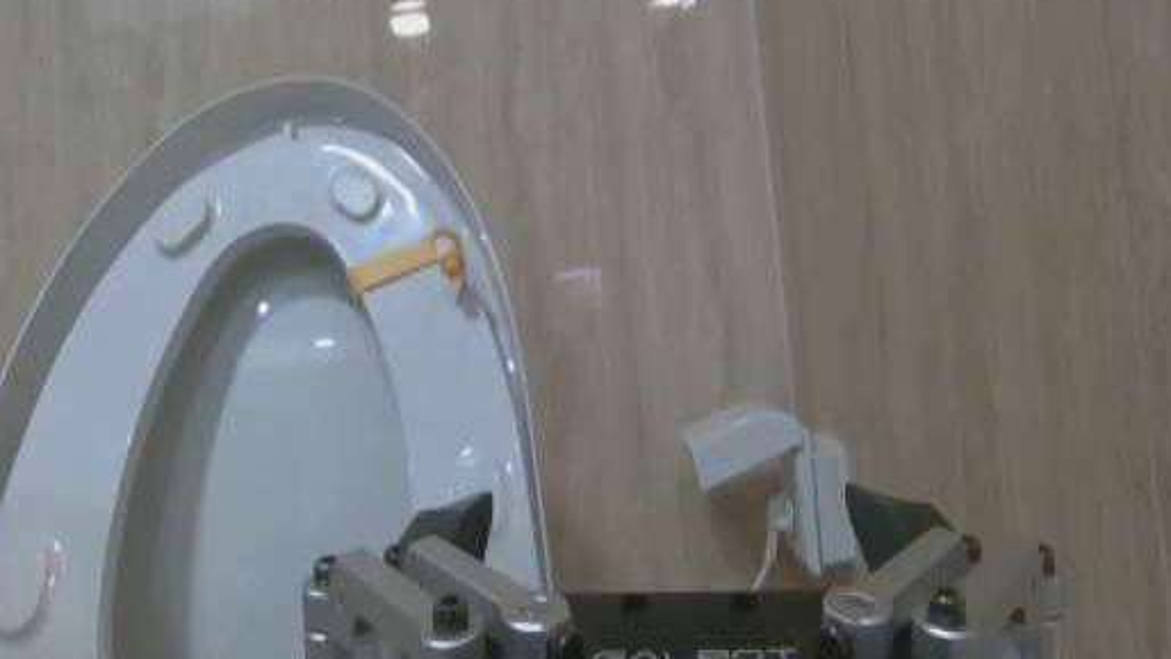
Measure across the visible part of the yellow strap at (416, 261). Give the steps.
Real size: about 8.7 cm
Edge pixels: (350, 269), (463, 256)
Size in the image = sqrt((463 - 350)^2 + (269 - 256)^2) = 114 px
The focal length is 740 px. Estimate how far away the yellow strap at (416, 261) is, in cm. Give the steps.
Distance from the camera = focal length * real size / size in the image = 740 * 8.7 / 114 = 56.5 cm
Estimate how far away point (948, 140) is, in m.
0.521
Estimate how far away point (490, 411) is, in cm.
49.7
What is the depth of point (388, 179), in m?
0.581
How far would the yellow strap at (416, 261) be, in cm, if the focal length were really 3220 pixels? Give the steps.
Distance from the camera = focal length * real size / size in the image = 3220 * 8.7 / 114 = 245.7 cm
